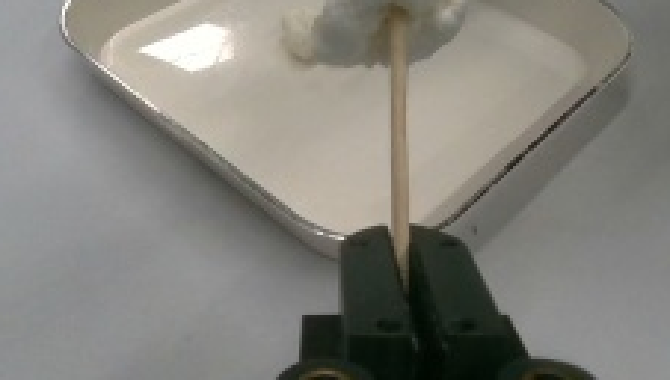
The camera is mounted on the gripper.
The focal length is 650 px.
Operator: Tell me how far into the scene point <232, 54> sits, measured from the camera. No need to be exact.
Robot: 228mm
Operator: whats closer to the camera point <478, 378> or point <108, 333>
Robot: point <478, 378>
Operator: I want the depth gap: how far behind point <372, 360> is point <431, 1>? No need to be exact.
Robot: 73mm
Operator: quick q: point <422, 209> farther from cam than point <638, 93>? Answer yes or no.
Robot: no
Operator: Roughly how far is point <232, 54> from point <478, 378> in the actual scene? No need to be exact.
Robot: 176mm
